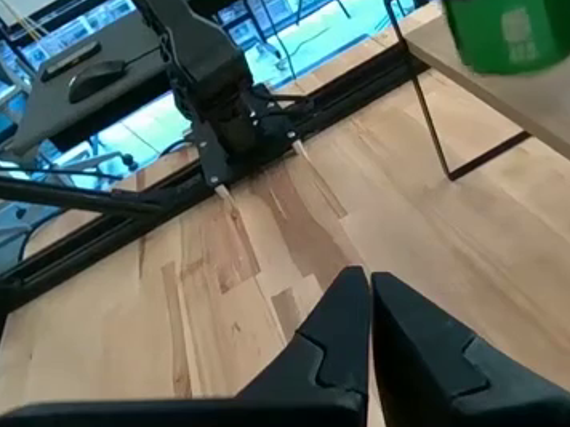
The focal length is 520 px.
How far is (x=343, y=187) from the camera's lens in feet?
1.776

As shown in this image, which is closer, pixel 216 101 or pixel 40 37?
pixel 216 101

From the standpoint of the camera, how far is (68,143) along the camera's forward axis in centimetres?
99.2

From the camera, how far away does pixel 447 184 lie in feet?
1.546

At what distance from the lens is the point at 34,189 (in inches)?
23.79

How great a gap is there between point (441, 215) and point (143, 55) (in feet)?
2.527

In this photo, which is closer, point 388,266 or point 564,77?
point 564,77

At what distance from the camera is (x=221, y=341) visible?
1.513 ft

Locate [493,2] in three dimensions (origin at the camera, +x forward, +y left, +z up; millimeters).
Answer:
(216, -91, 92)

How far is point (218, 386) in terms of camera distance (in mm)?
425

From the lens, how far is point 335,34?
10.150 feet

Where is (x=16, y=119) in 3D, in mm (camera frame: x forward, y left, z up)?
(2580, 1276, 454)

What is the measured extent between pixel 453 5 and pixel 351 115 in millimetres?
414

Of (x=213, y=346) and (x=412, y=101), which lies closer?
(x=213, y=346)

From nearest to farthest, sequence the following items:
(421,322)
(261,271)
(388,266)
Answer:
(421,322)
(388,266)
(261,271)

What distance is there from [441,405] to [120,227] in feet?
2.103

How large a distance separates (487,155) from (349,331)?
0.443 meters

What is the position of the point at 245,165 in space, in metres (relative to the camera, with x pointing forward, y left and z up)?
(0.639, 0.046, 0.059)

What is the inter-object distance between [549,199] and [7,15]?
10.299 feet

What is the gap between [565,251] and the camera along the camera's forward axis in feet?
1.182

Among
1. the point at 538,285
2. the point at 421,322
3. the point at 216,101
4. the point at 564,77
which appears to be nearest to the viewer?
the point at 421,322

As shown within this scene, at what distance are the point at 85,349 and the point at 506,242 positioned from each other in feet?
1.372

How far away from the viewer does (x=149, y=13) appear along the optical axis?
55.2 centimetres
